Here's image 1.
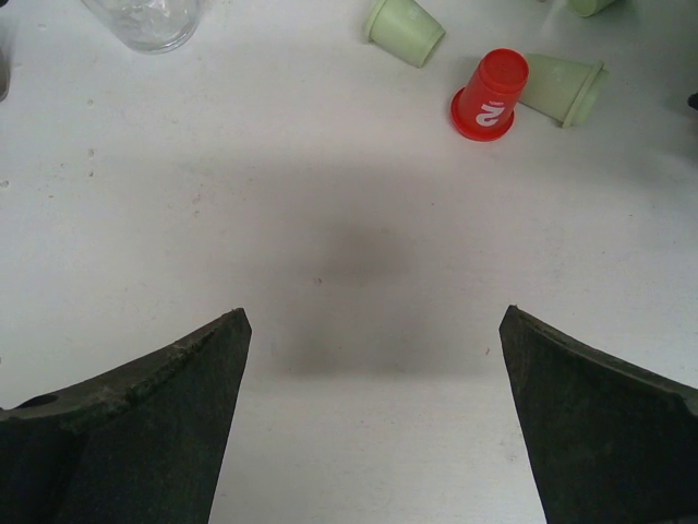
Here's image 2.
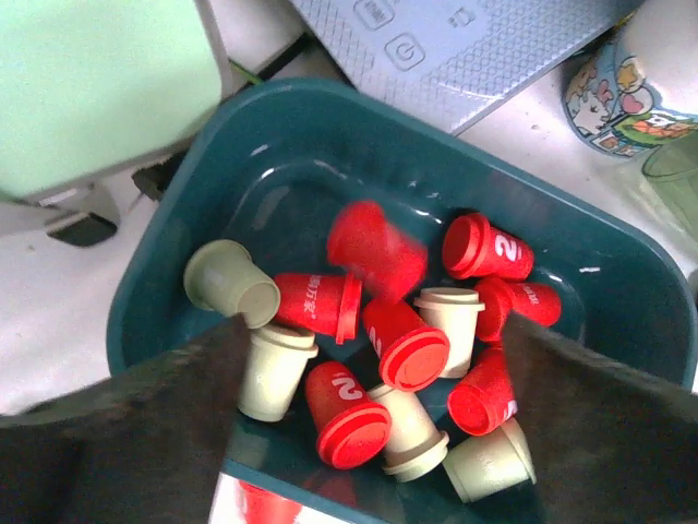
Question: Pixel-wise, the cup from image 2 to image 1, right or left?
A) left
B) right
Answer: B

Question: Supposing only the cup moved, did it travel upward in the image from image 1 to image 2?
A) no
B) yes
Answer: A

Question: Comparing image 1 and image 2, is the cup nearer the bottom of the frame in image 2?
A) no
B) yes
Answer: B

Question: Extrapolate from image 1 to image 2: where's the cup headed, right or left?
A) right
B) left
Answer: B

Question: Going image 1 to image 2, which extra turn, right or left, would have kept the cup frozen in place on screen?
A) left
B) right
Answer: A

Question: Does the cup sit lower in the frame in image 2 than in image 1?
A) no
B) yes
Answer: B

